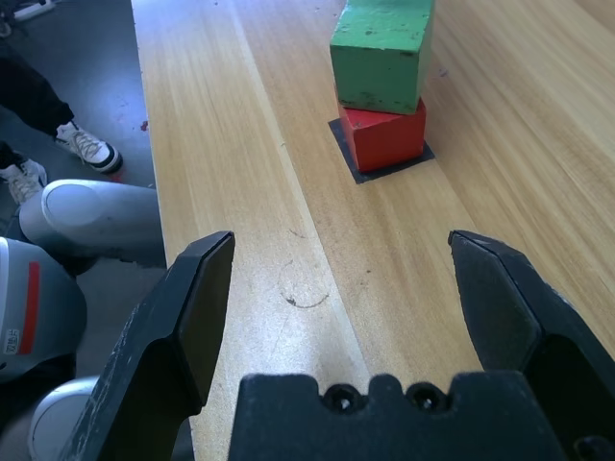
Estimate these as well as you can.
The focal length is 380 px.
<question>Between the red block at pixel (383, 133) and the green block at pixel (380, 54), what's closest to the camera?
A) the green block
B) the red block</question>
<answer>A</answer>
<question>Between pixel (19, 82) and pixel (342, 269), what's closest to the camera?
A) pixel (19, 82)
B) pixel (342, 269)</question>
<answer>B</answer>
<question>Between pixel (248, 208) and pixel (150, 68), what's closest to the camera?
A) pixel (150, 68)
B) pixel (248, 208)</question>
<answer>B</answer>
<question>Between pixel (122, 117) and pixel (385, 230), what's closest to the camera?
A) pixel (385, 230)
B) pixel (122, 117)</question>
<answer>A</answer>
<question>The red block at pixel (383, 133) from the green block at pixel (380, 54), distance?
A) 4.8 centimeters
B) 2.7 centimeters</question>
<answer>A</answer>
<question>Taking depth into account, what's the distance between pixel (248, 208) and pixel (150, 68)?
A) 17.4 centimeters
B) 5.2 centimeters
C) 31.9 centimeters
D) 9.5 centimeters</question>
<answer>A</answer>
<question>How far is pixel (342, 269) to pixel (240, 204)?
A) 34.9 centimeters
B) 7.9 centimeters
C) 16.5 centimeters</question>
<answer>B</answer>
